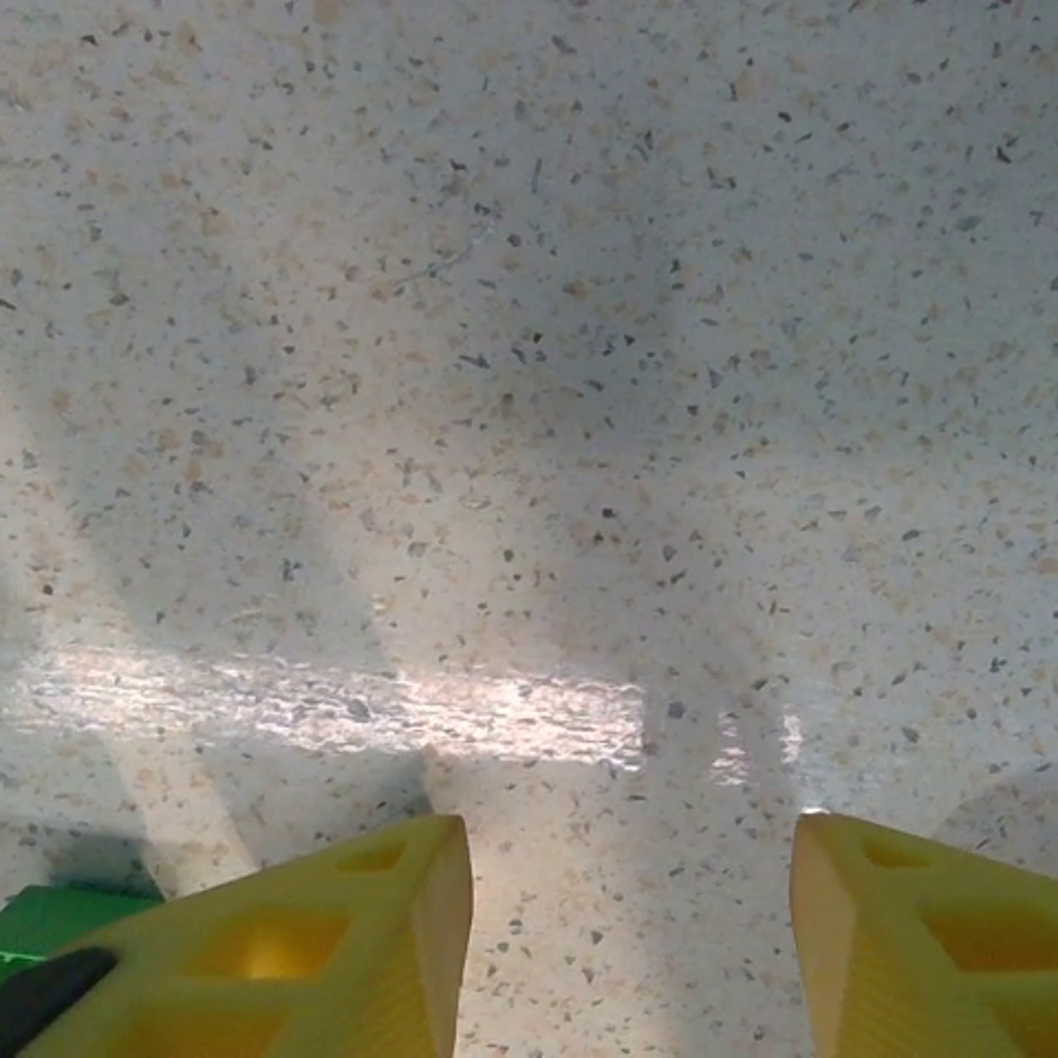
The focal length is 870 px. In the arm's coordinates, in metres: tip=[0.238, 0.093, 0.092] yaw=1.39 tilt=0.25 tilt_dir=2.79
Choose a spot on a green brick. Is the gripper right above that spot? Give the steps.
Green brick: pixel (31, 937)
Going straight down, the gripper lands at: (611, 622)
Error right in the picture ≈ -0.115 m
Error up in the picture ≈ -0.057 m
Picture right, in the arm's axes = (cos(yaw), sin(yaw)) = (cos(1.39), sin(1.39)) = (0.180, 0.984)
Picture up, in the arm's axes = (-sin(yaw), cos(yaw)) = (-0.984, 0.180)
Move = error right * picture right + error up * picture up = -0.115 * (0.180, 0.984) + (-0.057) * (-0.984, 0.180) = (0.035, -0.123) m
Goal = tip + move = (0.238, 0.093) + (0.035, -0.123) = (0.273, -0.030) m
Length of the move = sqrt(0.035^2 + (-0.123)^2) = 0.128 m
Lined up (within 0.02 m)? 0.128 >= 0.02, so no
